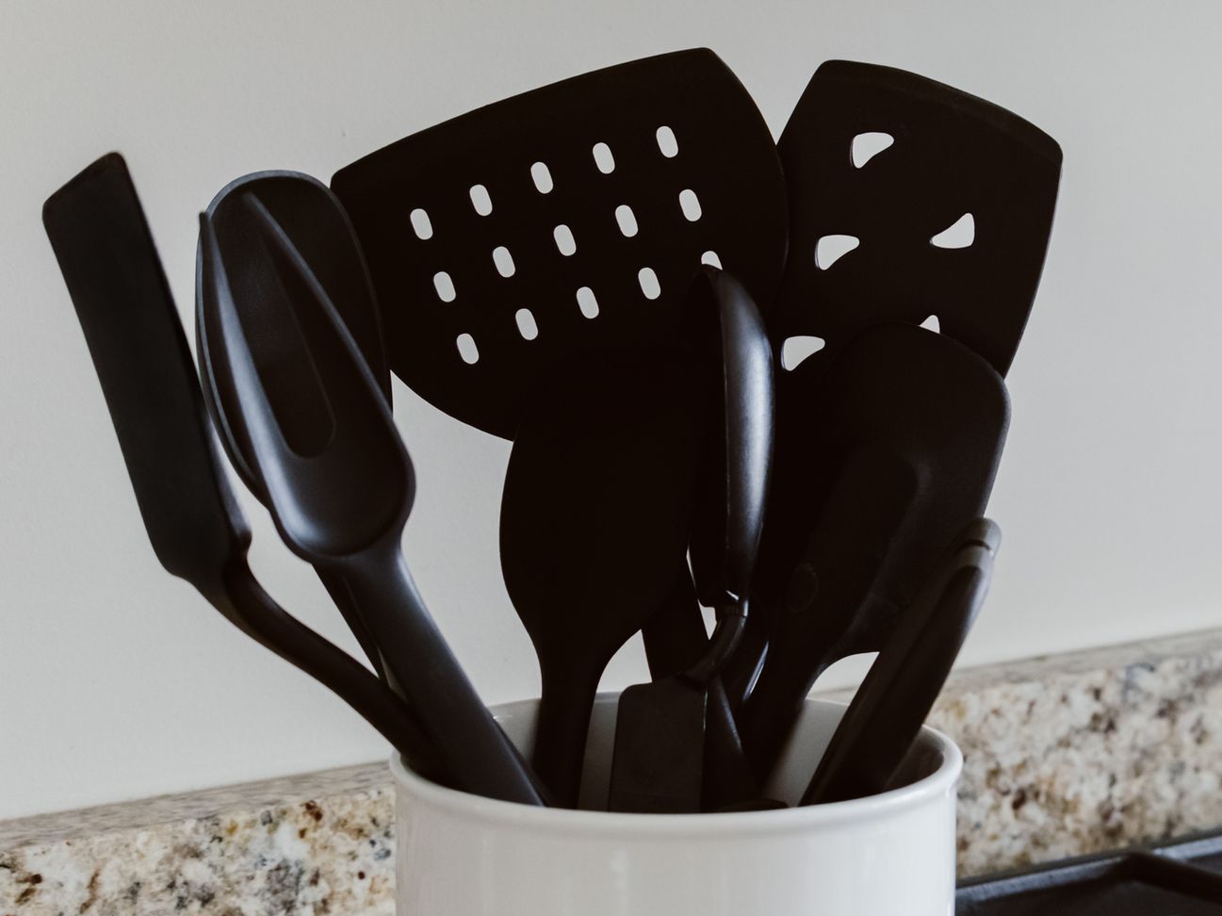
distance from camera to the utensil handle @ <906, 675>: 67.9 cm
